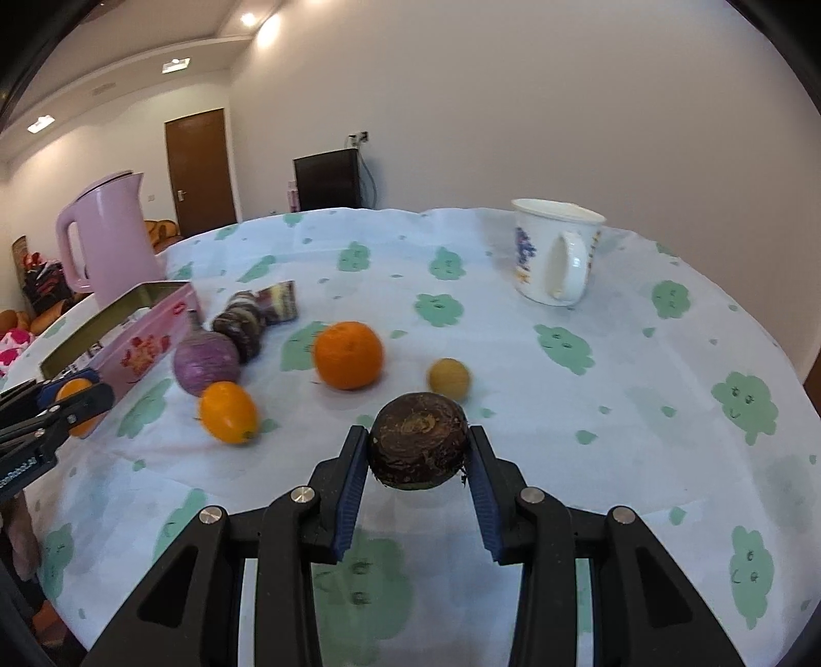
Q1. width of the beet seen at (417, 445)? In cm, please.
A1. About 3.5 centimeters, judging by the image.

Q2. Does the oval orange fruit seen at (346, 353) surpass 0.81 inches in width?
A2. yes

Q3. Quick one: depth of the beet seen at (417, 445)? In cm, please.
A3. 10.3 centimeters from the camera.

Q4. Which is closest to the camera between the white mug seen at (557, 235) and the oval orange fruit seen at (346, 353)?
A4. The nearer one is the oval orange fruit.

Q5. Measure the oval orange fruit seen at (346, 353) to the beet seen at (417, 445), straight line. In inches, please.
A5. About 3.9 inches.

